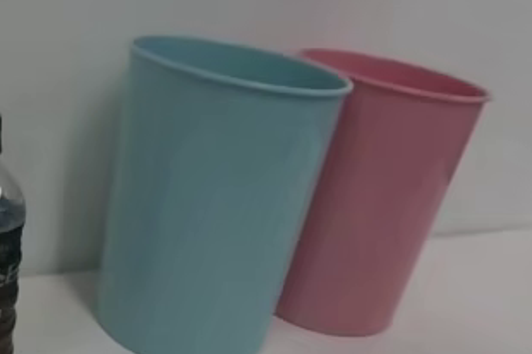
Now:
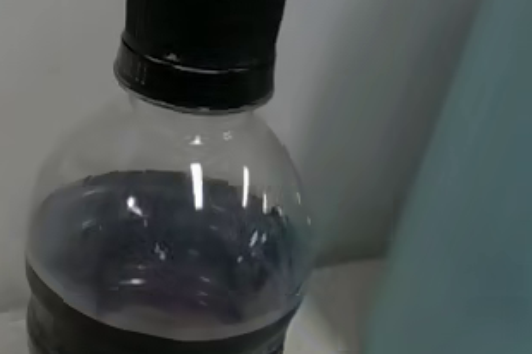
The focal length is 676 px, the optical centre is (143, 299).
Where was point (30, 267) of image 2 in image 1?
out of view
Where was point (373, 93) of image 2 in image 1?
[96, 174]
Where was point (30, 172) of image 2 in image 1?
out of view
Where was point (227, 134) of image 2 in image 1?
out of view
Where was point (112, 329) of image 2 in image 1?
out of view
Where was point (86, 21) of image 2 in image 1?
out of view
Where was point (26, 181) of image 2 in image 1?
out of view
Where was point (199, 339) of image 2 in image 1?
out of view
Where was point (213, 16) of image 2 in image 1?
out of view
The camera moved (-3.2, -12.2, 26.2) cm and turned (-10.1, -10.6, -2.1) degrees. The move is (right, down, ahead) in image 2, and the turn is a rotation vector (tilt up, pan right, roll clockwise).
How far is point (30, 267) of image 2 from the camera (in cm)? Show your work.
Match in image 1: out of view, so can't triangulate
Depth by eye ≈ 15.4 cm
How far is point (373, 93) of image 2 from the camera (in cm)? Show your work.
Match in image 1: (96, 174)
Lens distortion: small
Corrected for the turn = (96, 174) rotated by (10.1, 10.6, 2.1) degrees = (230, 45)
Parallax in x = 230 − 373 = -143 px
Pixels from centre = 230 − 143 = 87 px
Depth = (focal length × move right − pixels from centre × move ahead) ÷ parallax = (676 × (-3.2) − 87 × 26.2) ÷ (-143) = (-2163.2 − 2279.4) ÷ (-143) = -4442.6 ÷ (-143) = 31.1 cm
